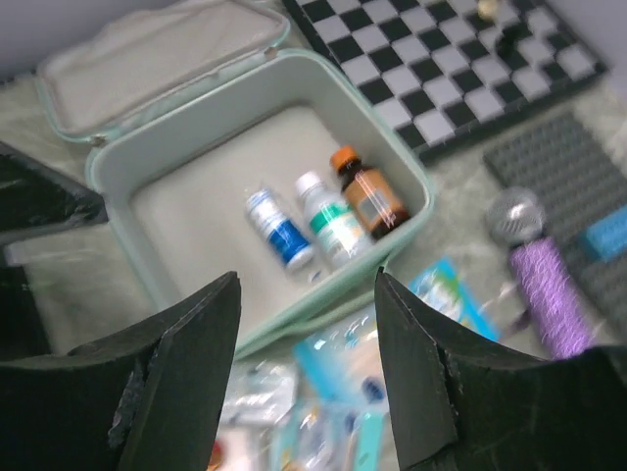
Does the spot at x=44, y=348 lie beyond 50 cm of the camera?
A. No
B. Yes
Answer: A
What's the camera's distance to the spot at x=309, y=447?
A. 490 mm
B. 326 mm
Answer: B
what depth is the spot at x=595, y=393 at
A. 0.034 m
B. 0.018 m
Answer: A
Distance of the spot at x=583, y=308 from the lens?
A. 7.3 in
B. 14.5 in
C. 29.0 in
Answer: B
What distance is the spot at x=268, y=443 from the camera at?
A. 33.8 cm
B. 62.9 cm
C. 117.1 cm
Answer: A
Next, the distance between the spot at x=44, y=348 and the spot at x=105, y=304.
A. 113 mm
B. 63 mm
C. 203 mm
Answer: B
